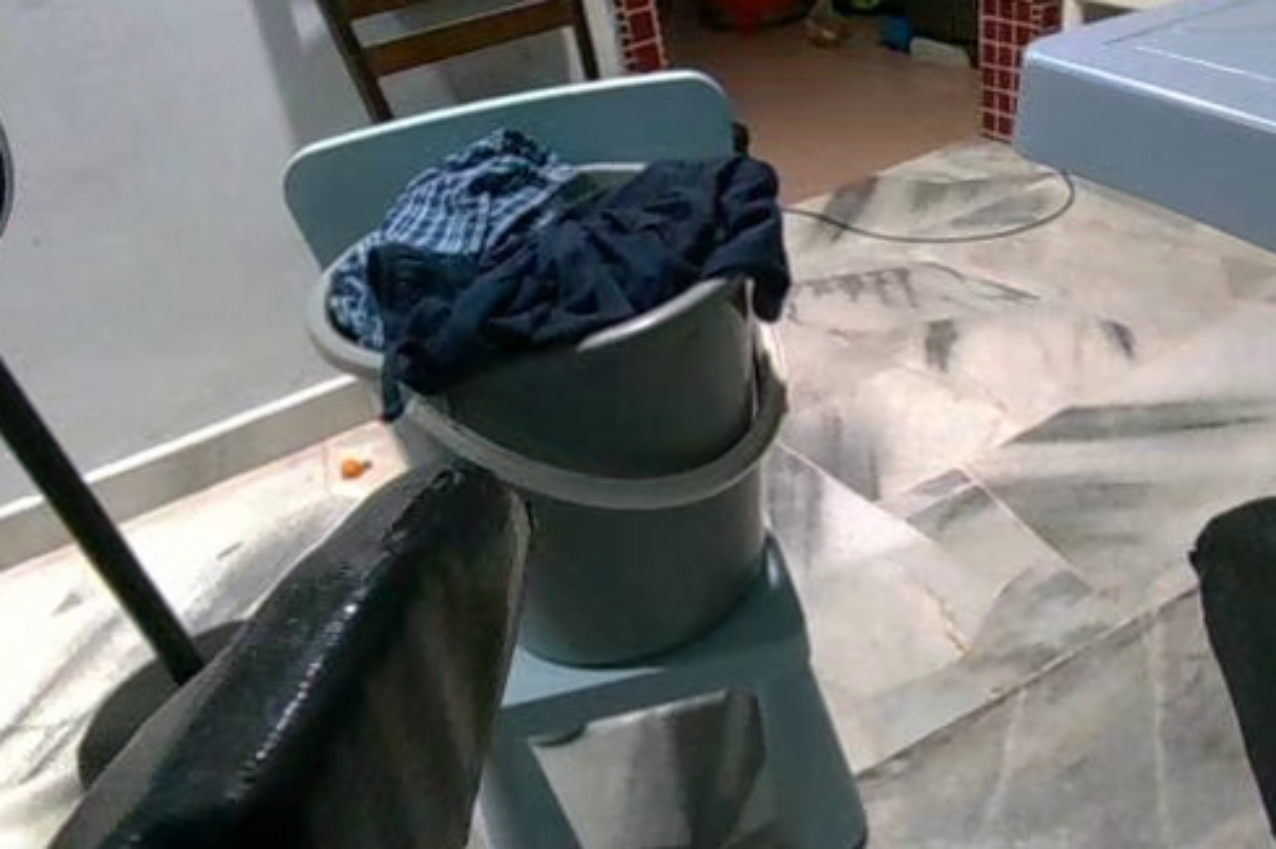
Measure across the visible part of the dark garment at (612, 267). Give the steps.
Physical size ~ 26.7 cm
Edge pixels: (384, 326), (780, 225)
Size in the image = sqrt((780 - 384)**2 + (326 - 225)**2) = 409 px
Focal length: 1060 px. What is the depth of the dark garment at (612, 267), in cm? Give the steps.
Depth = focal length * physical size / size in the image = 1060 * 26.7 / 409 = 69.2 cm
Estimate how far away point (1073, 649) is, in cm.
117.7
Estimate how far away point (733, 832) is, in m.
1.045
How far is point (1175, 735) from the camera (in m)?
1.070
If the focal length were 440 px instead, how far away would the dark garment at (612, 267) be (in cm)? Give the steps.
Depth = focal length * physical size / size in the image = 440 * 26.7 / 409 = 28.7 cm
